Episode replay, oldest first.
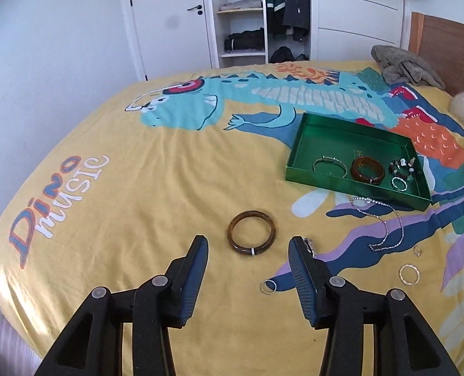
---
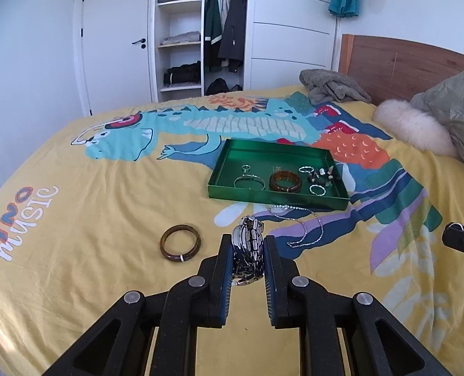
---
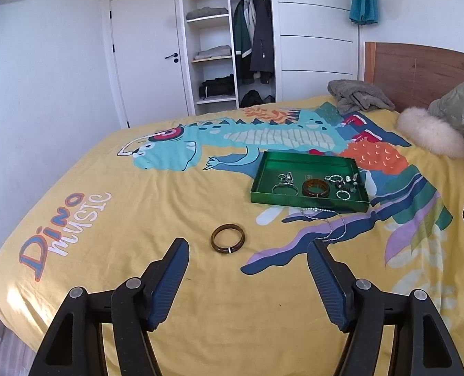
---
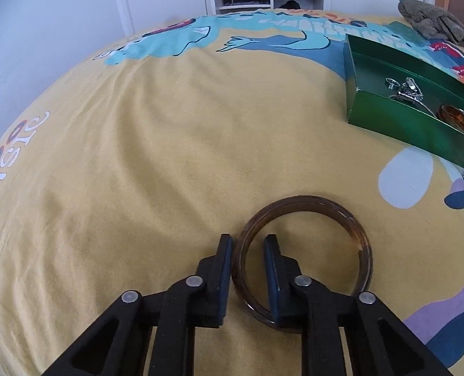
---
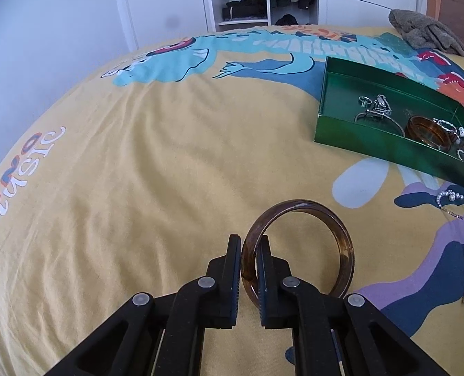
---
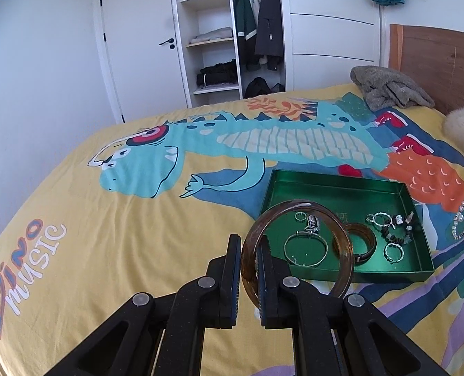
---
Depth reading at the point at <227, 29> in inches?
The depth is 49.6 in.

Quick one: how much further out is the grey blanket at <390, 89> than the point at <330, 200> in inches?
Roughly 6.9 in.

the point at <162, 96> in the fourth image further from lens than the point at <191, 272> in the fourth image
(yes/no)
Yes.

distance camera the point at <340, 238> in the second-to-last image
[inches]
4.8 in or so.

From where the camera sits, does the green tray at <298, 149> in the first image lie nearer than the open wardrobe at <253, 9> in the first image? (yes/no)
Yes.

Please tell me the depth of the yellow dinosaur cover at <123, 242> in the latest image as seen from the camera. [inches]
Maybe 14.3 in.

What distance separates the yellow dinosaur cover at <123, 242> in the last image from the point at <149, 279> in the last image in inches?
About 4.2 in apart.

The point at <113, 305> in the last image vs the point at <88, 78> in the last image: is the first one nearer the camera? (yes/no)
Yes.

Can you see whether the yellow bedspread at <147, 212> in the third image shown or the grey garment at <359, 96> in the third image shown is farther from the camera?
The grey garment is further away.

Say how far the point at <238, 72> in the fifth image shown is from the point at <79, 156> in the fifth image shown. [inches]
11.7 in

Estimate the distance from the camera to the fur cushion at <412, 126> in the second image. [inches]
Around 17.5 in.

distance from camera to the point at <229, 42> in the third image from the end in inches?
The camera is 11.6 in from the point at <229, 42> in the third image from the end.

